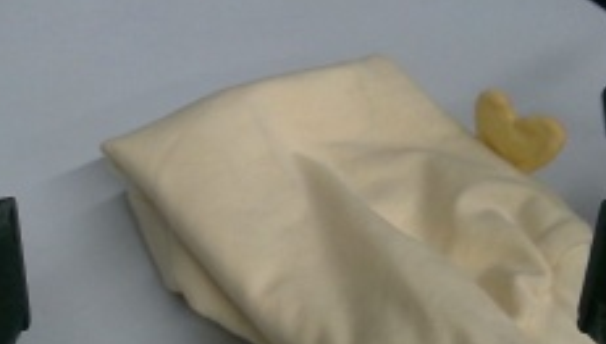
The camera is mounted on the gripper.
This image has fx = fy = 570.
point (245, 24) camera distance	354 millimeters
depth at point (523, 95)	397 millimeters
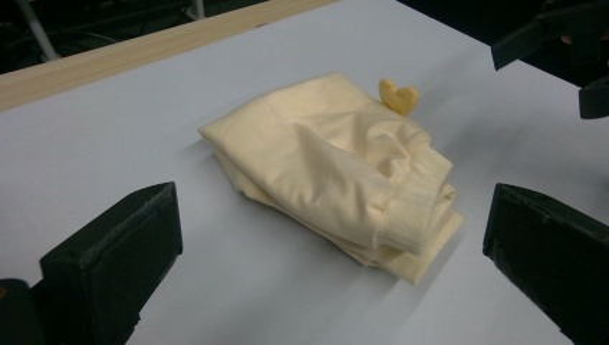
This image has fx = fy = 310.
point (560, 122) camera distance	392 millimeters
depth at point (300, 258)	235 millimeters
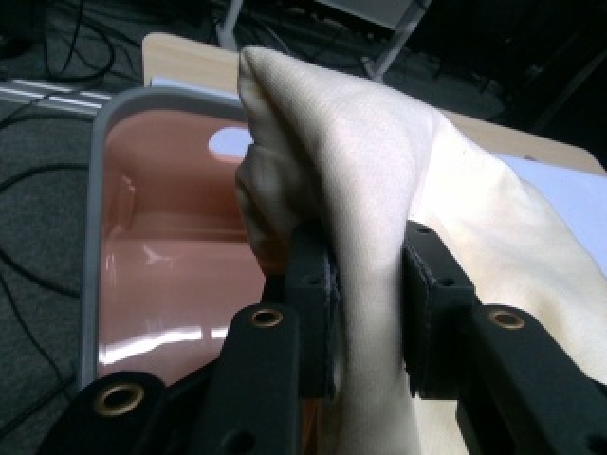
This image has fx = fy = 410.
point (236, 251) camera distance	275 millimeters
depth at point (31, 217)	926 millimeters
